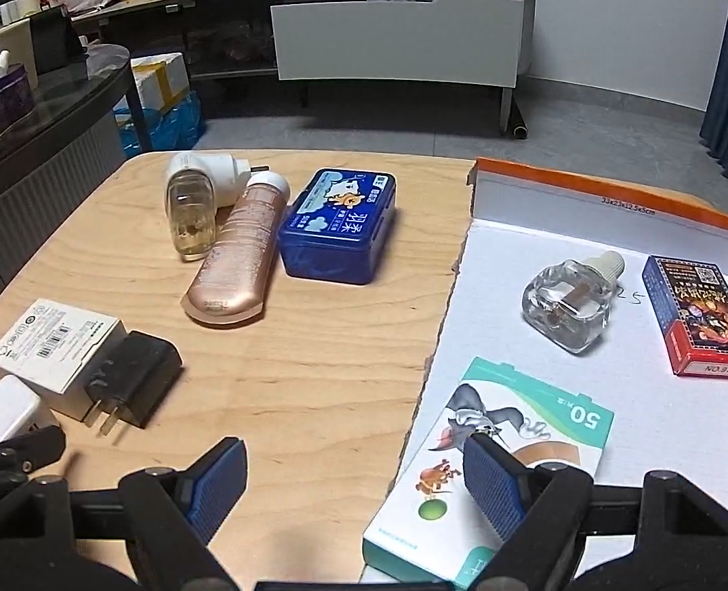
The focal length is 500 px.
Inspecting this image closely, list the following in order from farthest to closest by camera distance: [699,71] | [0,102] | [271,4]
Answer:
[699,71] > [271,4] > [0,102]

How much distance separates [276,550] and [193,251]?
0.207 metres

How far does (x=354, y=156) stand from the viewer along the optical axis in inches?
16.47

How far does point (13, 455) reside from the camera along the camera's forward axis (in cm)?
16.4

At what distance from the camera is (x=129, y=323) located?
283 millimetres

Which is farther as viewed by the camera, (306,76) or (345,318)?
(306,76)

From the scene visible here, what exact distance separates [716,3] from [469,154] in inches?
40.44

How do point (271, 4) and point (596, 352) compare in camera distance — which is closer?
point (596, 352)

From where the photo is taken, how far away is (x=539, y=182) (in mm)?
304

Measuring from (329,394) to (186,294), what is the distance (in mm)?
114

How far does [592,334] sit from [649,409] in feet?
0.163

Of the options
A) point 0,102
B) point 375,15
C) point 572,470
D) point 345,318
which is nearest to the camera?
point 572,470

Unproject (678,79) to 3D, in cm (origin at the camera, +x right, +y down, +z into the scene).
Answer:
(103.5, -72.8, 131.3)

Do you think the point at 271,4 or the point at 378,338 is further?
the point at 271,4

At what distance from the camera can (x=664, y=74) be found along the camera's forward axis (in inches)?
52.09

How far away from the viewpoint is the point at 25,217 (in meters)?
0.454

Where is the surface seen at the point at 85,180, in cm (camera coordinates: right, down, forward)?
(-36.6, -15.7, 58.3)

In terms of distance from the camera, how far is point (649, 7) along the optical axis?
3.872 feet

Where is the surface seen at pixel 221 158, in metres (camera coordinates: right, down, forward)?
(-0.101, -0.099, 0.343)

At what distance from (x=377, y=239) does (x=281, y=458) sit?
5.73 inches

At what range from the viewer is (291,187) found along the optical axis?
0.382 m

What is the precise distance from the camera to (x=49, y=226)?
1.628 ft

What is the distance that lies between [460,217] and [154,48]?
4.204 ft
